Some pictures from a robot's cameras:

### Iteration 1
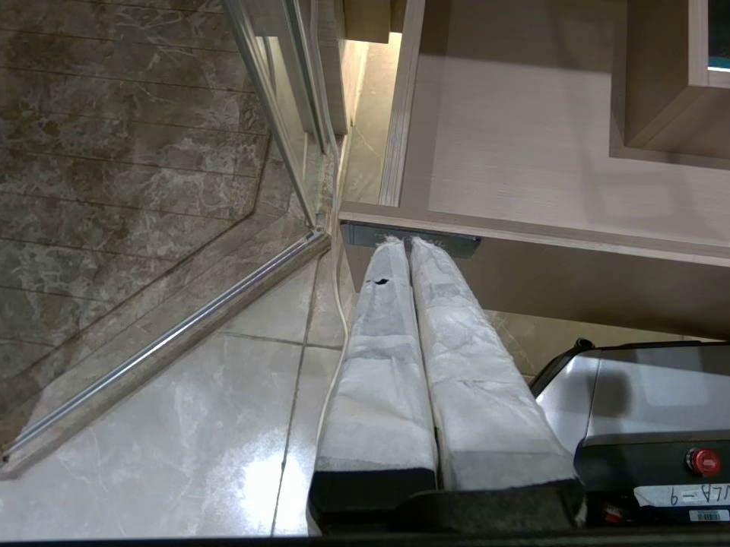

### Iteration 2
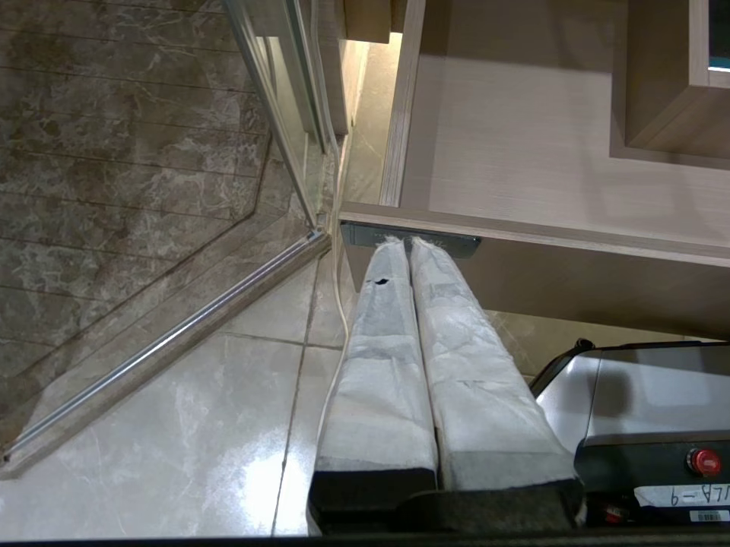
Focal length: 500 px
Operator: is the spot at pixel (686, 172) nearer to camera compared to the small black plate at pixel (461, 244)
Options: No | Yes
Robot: No
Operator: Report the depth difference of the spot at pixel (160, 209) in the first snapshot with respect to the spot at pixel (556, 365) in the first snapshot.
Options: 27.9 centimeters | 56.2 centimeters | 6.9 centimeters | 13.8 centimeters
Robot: 27.9 centimeters
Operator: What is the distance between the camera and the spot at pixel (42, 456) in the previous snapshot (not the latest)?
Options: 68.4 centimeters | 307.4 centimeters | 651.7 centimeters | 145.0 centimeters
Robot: 68.4 centimeters
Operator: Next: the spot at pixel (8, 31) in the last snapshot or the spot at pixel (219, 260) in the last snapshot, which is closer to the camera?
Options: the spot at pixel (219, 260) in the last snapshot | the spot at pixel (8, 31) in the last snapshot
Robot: the spot at pixel (219, 260) in the last snapshot
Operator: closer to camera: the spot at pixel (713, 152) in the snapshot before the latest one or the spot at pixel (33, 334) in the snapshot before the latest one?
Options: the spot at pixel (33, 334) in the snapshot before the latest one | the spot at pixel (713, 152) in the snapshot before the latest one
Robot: the spot at pixel (713, 152) in the snapshot before the latest one
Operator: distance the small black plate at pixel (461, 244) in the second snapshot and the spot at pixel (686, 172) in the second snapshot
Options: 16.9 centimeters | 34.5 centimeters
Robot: 34.5 centimeters
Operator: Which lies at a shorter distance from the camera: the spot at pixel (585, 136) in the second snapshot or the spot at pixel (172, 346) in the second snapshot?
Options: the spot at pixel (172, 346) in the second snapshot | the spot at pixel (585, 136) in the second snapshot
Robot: the spot at pixel (585, 136) in the second snapshot
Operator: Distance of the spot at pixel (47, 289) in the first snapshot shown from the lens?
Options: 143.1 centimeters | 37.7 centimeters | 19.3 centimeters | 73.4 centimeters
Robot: 73.4 centimeters
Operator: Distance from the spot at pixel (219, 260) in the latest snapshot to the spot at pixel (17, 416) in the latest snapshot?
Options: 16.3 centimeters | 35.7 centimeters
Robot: 35.7 centimeters
